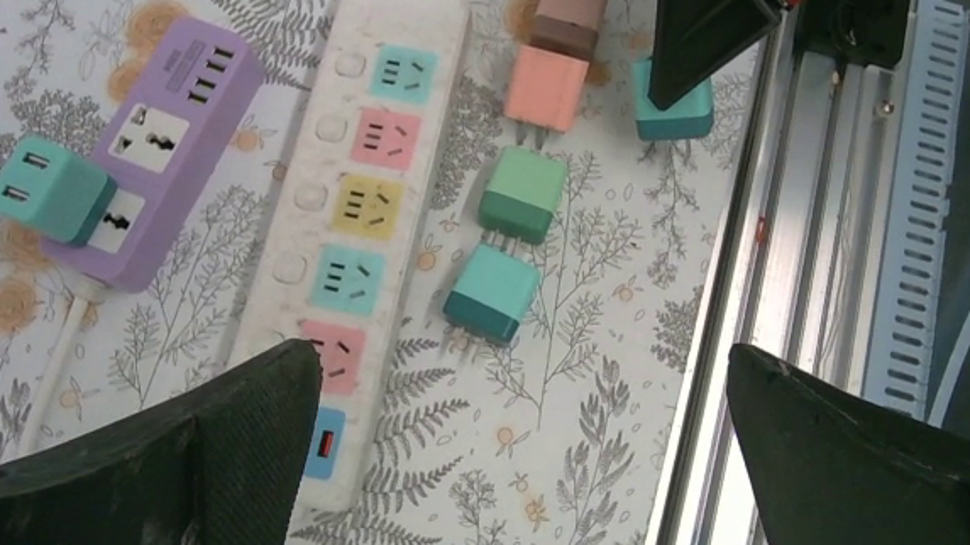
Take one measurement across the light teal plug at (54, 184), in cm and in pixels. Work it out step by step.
Actual span ≈ 4.1 cm
Edges: (32, 229), (72, 151)
Span in pixels = sqrt((72 - 32)^2 + (229 - 151)^2) = 88 px
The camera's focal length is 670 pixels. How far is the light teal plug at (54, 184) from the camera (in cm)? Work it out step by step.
Depth = focal length * actual span / span in pixels = 670 * 4.1 / 88 = 31.2 cm
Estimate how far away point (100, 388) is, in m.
0.358
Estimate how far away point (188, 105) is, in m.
0.371
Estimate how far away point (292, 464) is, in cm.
13.2
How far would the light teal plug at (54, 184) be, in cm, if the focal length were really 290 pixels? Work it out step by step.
Depth = focal length * actual span / span in pixels = 290 * 4.1 / 88 = 13.5 cm
